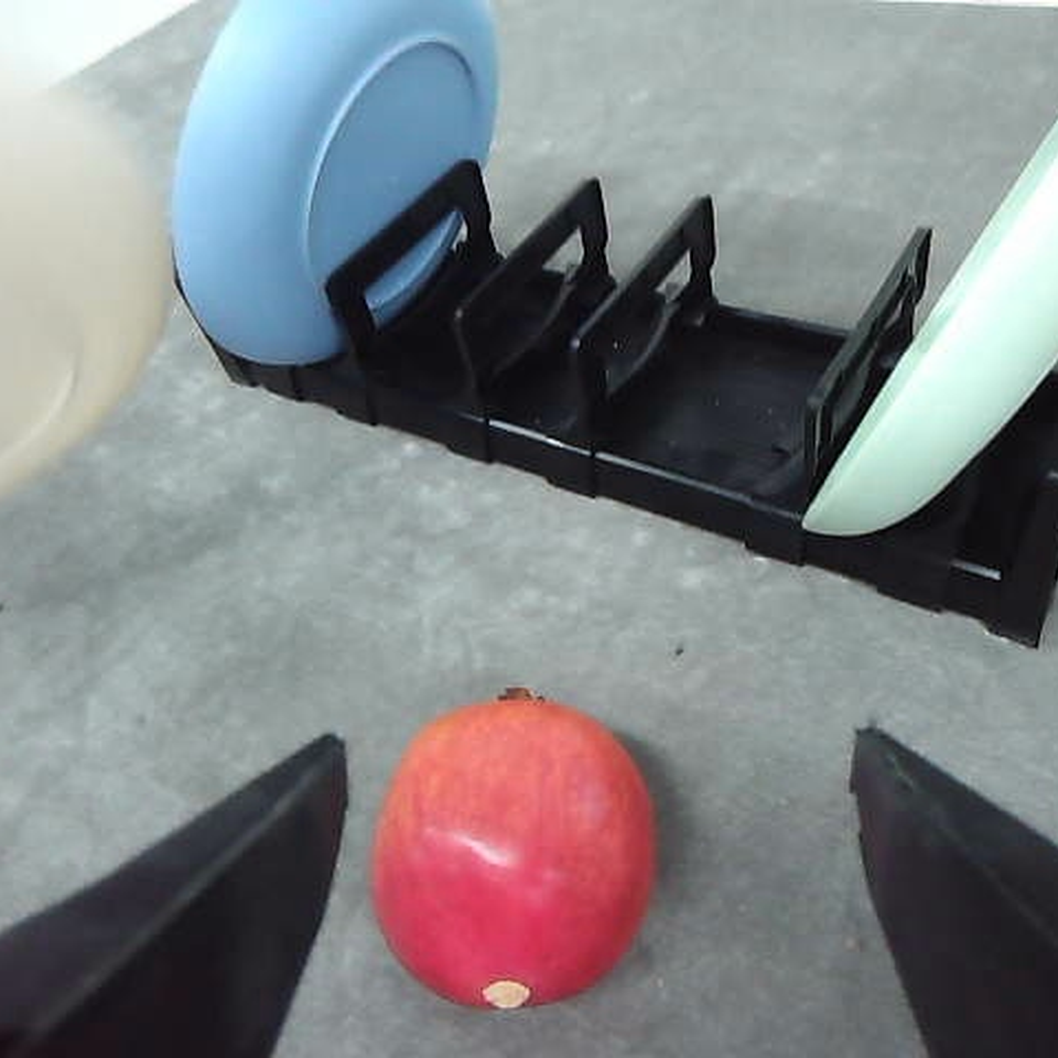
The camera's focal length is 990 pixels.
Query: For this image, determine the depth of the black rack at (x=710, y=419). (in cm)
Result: 42.0 centimeters
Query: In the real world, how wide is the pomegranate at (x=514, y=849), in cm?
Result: 7.4 centimeters
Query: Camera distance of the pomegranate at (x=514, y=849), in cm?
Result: 24.4 centimeters
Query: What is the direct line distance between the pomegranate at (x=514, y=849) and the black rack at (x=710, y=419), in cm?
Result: 22.6 centimeters
